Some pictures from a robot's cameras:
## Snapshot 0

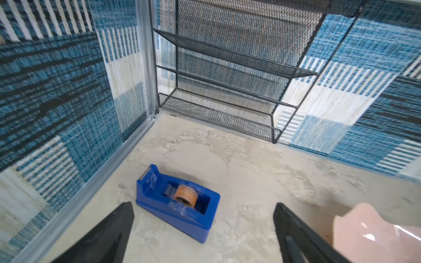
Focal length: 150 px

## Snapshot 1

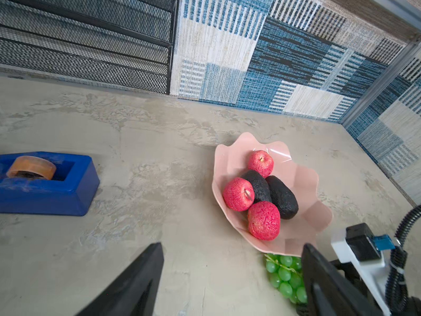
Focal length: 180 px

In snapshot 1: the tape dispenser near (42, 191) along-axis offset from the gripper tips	11.4 cm
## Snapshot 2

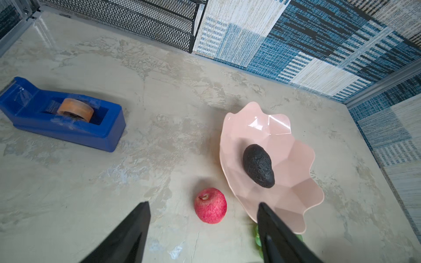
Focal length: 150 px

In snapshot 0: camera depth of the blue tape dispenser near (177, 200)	24.3 cm
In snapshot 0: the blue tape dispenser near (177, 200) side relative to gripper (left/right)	left
